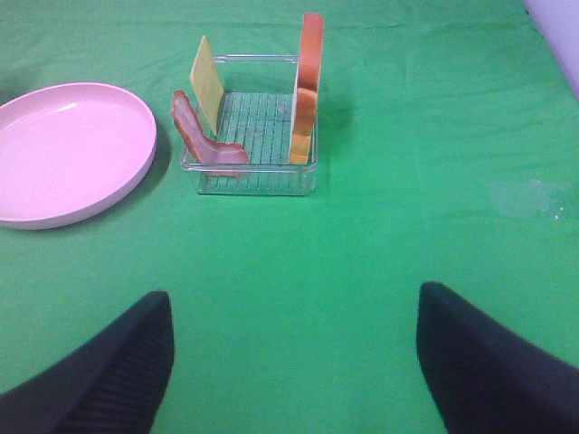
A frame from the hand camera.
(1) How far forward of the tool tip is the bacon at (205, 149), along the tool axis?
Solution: 37.7 centimeters.
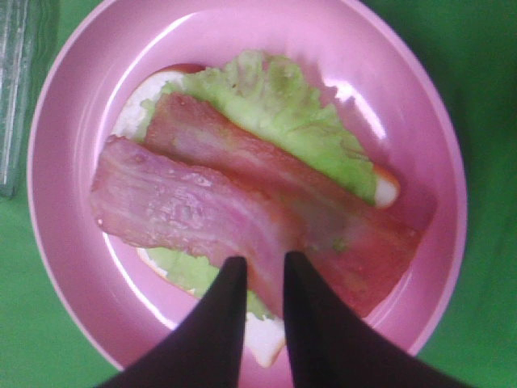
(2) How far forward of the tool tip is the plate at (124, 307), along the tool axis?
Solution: 8.6 centimeters.
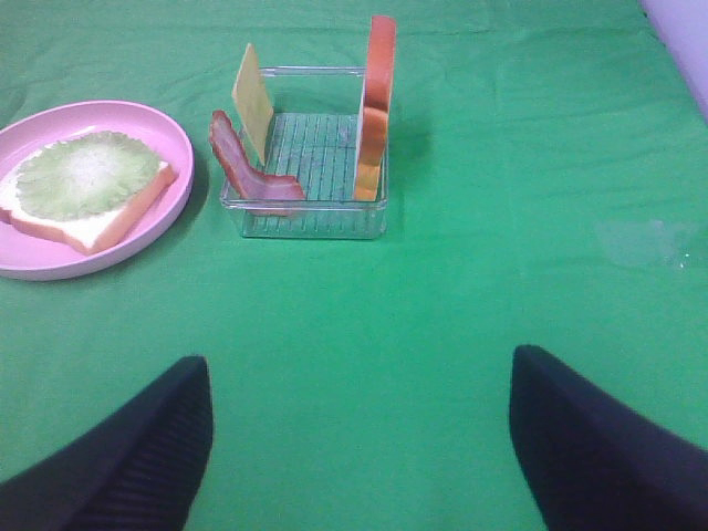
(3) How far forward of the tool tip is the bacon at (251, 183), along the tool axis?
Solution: 37.7 centimeters.
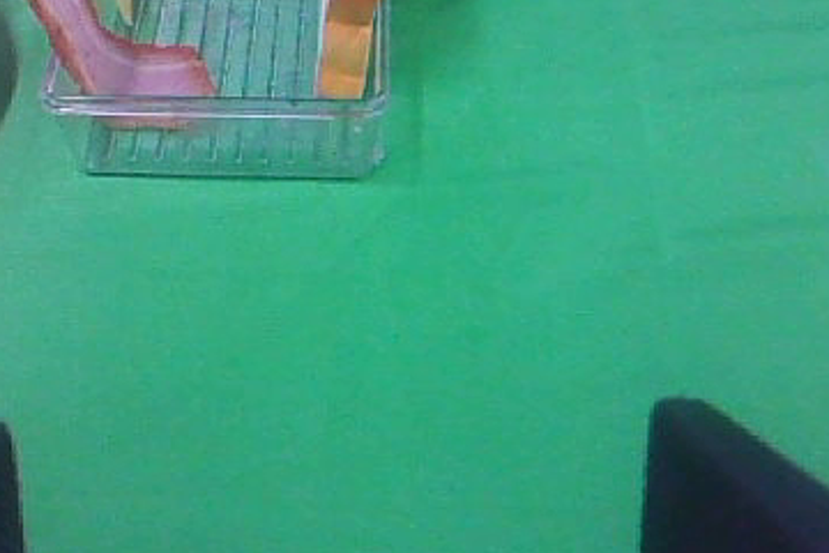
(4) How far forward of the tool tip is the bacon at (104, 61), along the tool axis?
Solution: 37.7 centimeters.
